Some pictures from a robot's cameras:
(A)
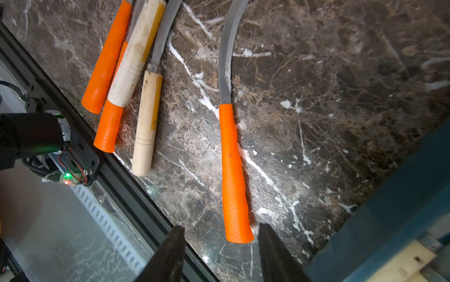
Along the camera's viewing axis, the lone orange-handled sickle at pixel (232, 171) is 0.18 meters out.
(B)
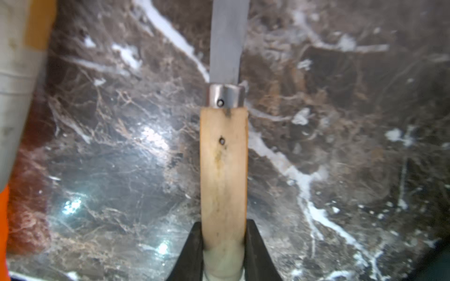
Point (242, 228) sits 0.08 meters from the camera.
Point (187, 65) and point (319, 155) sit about 0.09 meters from each other.
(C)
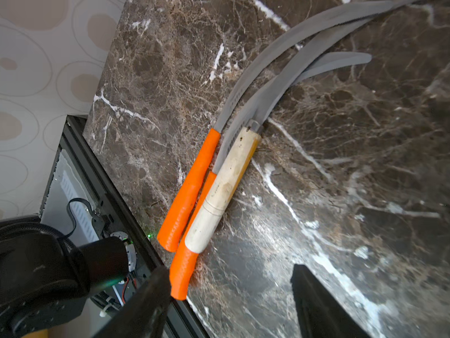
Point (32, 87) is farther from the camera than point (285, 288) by 0.18 meters.
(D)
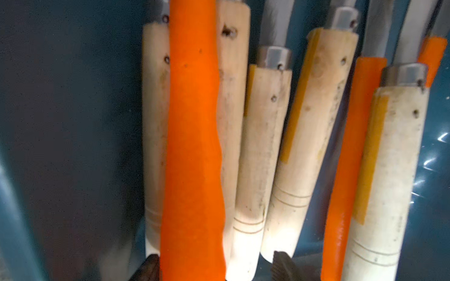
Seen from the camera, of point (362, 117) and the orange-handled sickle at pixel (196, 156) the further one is point (362, 117).
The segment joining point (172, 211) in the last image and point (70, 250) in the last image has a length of 0.03 meters.
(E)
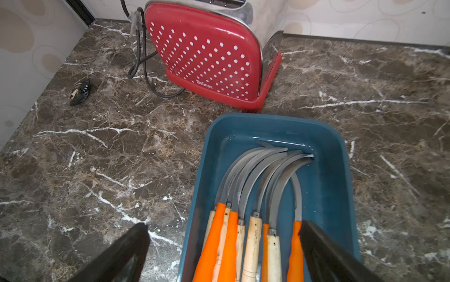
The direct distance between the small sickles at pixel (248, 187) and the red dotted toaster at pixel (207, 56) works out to 0.25 meters.
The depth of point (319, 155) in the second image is 0.10 meters.
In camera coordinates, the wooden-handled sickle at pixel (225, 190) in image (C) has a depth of 0.18 meters.
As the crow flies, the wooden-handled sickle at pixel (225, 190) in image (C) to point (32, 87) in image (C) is 0.42 meters.
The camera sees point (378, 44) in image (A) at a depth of 0.14 meters.
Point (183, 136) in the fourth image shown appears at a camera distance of 0.07 meters.
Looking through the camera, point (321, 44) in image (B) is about 0.08 meters away.
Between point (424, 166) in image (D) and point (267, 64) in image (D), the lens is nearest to point (267, 64) in image (D).
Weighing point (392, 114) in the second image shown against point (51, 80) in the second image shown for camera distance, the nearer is point (51, 80) in the second image shown.
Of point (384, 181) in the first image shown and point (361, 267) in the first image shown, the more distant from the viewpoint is point (384, 181) in the first image shown.
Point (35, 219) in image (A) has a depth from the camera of 0.37 meters.
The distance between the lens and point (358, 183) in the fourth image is 0.11 meters.
